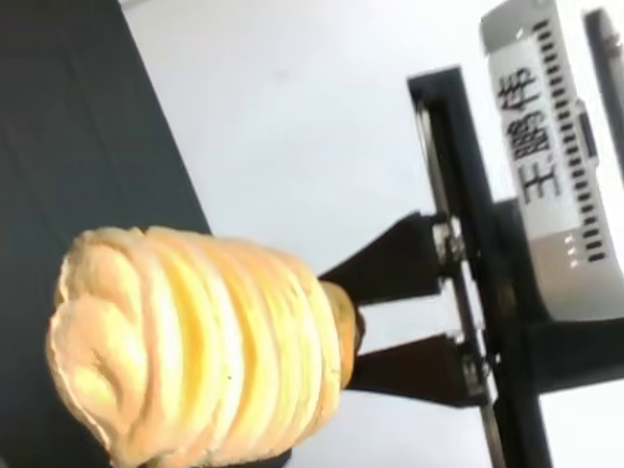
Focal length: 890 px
### What's the camera's distance to the spot at x=359, y=290? Round it. Write numbers in words.
thirty centimetres

### How big is the depth gap between the spot at x=416, y=346 and the loaf at x=193, y=349? Round it. Write numbers in words.
eight centimetres

### Check whether the distance from the camera to the spot at x=427, y=350 exceeds 15 centimetres. Write 1 for yes and 0 for no.
1

